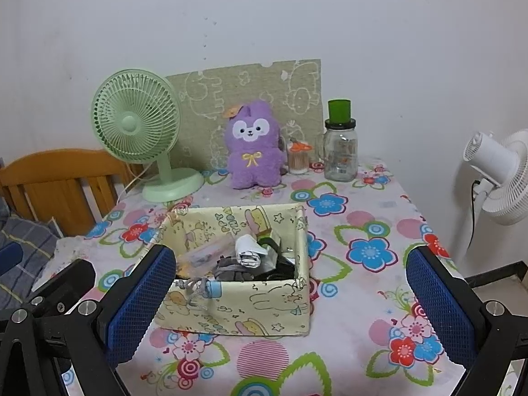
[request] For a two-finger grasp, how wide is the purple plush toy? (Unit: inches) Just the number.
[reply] 4.9
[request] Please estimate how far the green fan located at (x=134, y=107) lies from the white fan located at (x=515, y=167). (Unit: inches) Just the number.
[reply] 37.0
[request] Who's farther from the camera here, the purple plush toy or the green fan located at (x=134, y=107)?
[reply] purple plush toy
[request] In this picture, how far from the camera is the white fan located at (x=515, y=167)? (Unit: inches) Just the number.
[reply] 22.7
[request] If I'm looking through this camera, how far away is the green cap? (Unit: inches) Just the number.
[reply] 23.6
